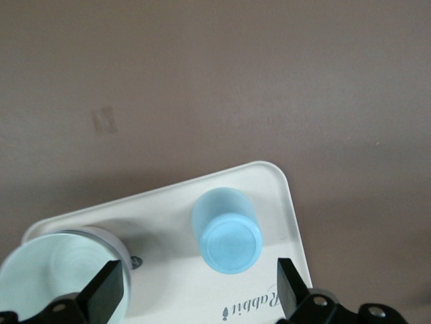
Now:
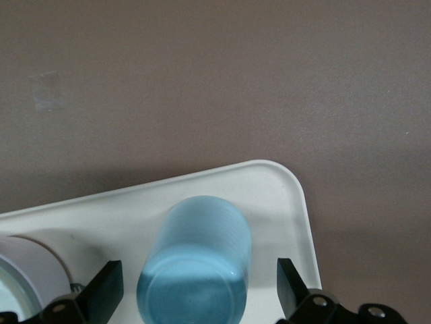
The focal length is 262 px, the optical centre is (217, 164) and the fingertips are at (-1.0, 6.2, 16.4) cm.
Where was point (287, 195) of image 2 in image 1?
[276, 183]
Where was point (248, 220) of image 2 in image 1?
[251, 201]
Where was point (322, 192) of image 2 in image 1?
[299, 180]
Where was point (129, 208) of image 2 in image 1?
[169, 200]
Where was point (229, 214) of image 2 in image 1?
[241, 197]
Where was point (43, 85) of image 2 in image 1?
[101, 115]
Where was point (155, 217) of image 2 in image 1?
[188, 205]
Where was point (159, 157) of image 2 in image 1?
[188, 163]
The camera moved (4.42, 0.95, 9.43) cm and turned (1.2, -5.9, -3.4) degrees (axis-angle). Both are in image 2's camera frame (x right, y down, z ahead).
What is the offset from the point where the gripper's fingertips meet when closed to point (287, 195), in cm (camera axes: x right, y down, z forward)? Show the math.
Match in image 1: (276, 183)
Lens distortion: small
Corrected for the turn = (276, 183) rotated by (-1.2, 5.9, 3.4) degrees = (304, 194)
Disparity in x = 304 - 287 = 17 px
Pixels from centre = 304 - 217 = 87 px
Depth = (focal length * move right - pixels from centre * move ahead) / disparity = (262 * 4.42 - 87 * 9.43) / 17 = (1158.04 - 820.41) / 17 = 337.63 / 17 = 19.9 cm
Right of the camera = (x - centre x) * depth / focal length = (287 - 217) * 19.9 / 262 = 5.3 cm
Down from the camera = (y - centre y) * depth / focal length = (195 - 164) * 19.9 / 262 = 2.4 cm
From the fingertips = (right, down, depth) - fingertips = (5.3, 2.4, 19.9) - (-1.0, 6.2, 16.4) = (6.3, -3.8, 3.5) cm
Between the fingers? no
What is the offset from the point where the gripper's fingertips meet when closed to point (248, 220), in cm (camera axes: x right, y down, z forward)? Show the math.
Match in image 1: (251, 201)
Lens distortion: small
Corrected for the turn = (251, 201) rotated by (-1.2, 5.9, 3.4) degrees = (277, 210)
Disparity in x = 277 - 248 = 29 px
Pixels from centre = 277 - 217 = 60 px
Depth = (focal length * move right - pixels from centre * move ahead) / disparity = (262 * 4.42 - 60 * 9.43) / 29 = (1158.04 - 565.8) / 29 = 592.24 / 29 = 20.4 cm
Right of the camera = (x - centre x) * depth / focal length = (248 - 217) * 20.4 / 262 = 2.4 cm
Down from the camera = (y - centre y) * depth / focal length = (220 - 164) * 20.4 / 262 = 4.4 cm
From the fingertips = (right, down, depth) - fingertips = (2.4, 4.4, 20.4) - (-1.0, 6.2, 16.4) = (3.4, -1.8, 4.0) cm
Between the fingers? no
